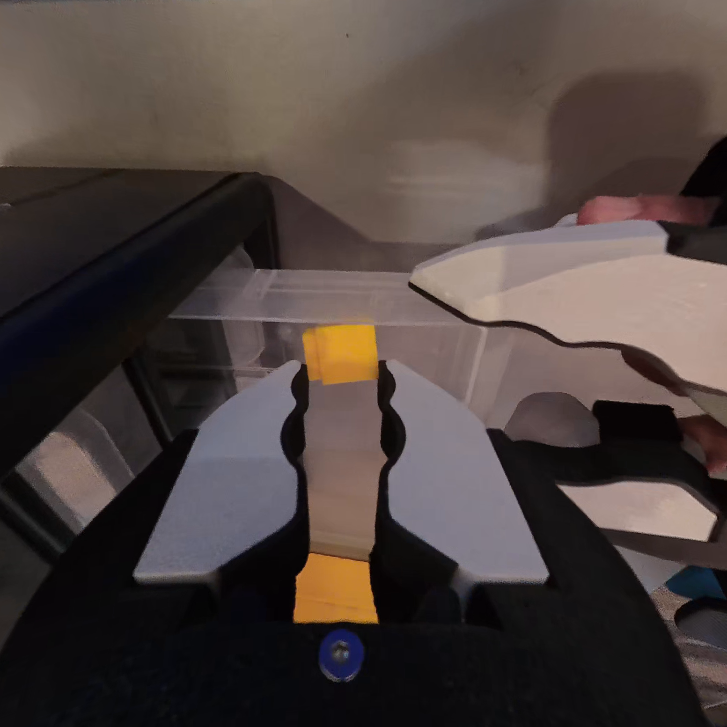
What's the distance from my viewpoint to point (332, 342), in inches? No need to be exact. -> 5 inches.
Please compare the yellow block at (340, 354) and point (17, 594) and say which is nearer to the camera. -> Point (17, 594).
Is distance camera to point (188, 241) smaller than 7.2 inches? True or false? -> True.
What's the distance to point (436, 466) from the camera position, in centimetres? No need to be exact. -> 8 centimetres.
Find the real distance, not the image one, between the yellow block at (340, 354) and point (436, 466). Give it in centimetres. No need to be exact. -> 6 centimetres.
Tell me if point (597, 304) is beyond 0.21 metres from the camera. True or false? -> False.
